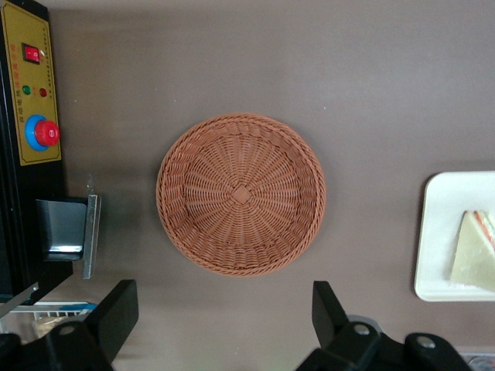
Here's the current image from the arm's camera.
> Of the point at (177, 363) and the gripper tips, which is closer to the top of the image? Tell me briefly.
The gripper tips are nearer the top of the image than the point at (177, 363).
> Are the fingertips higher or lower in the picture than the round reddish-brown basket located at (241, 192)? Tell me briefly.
In the picture, the fingertips appear lower than the round reddish-brown basket located at (241, 192).
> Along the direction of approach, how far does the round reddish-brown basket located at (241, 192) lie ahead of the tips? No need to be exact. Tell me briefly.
40 cm in the pointing direction.
